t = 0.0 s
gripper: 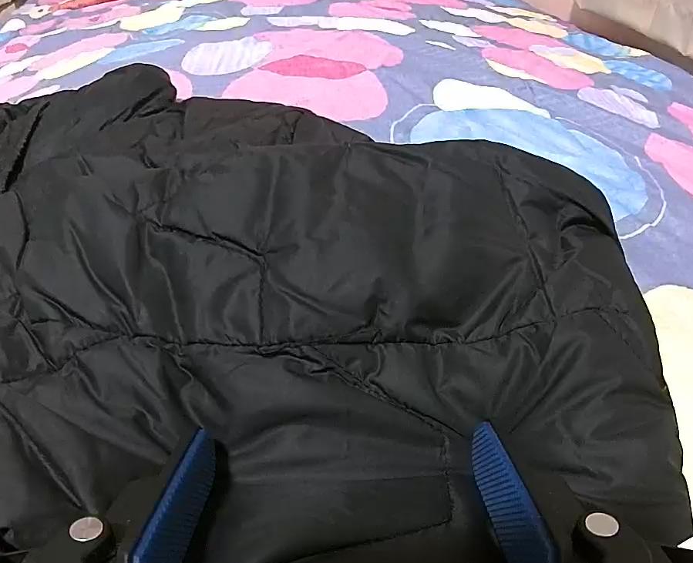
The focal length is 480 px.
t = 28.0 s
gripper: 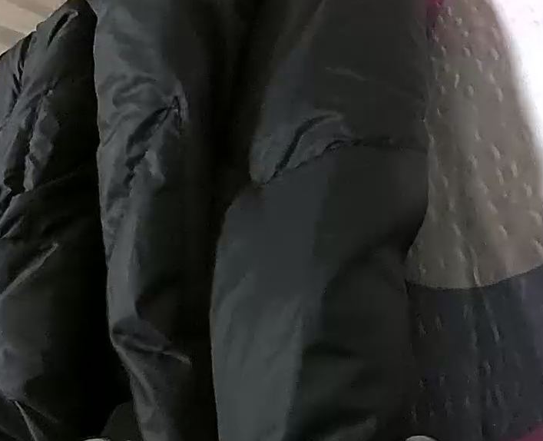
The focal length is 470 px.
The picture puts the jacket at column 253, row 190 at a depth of 10.0cm.
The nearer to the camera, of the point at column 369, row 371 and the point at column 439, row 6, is the point at column 369, row 371.
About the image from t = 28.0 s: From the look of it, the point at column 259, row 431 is 8.2cm from the camera.
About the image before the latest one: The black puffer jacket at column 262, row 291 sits 13.9cm from the camera.
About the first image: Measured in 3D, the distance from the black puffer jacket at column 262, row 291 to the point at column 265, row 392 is 3.4cm.
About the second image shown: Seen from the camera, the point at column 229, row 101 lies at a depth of 11.3cm.
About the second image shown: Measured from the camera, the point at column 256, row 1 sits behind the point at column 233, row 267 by 2.7cm.
